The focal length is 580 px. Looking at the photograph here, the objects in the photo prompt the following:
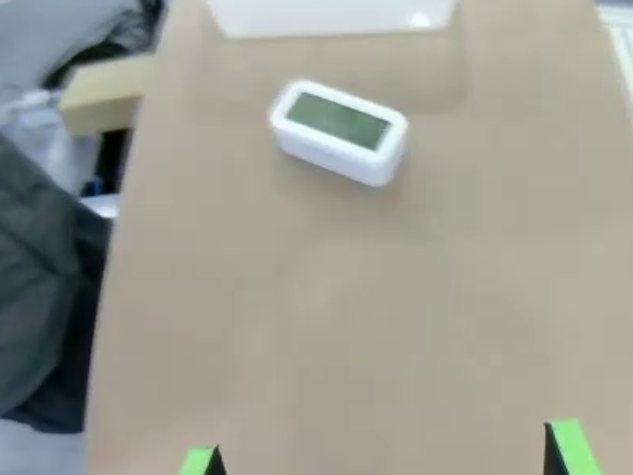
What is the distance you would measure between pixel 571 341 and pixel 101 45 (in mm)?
2050

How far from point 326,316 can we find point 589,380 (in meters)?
0.26

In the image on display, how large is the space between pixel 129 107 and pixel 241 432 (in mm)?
1357

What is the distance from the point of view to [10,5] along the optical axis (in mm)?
2404

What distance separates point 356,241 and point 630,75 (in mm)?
573

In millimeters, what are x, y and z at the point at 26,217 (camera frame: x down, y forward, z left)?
(-30, 655, 359)

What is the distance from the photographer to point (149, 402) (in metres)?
0.54

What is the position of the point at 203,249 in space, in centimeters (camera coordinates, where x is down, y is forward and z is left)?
(1.1, 60.0, 11.9)

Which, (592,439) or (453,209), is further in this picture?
(453,209)

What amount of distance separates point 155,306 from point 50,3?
2364 millimetres

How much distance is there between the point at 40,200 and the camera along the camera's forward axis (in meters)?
0.70

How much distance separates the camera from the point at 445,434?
48.5cm

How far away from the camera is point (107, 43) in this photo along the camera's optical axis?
2.04 meters

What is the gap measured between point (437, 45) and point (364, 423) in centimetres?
45.9

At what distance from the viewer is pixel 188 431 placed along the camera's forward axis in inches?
20.36

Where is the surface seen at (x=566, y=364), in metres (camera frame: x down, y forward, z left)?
(0.117, 0.497, -0.233)

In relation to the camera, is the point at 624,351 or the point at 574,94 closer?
the point at 624,351

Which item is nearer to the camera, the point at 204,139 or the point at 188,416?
the point at 188,416

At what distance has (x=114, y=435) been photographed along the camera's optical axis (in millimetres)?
524

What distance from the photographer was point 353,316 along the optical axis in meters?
0.55

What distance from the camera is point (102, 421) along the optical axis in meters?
0.53

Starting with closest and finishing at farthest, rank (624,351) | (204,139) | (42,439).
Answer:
(624,351) < (204,139) < (42,439)

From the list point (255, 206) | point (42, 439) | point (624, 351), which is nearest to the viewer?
point (624, 351)
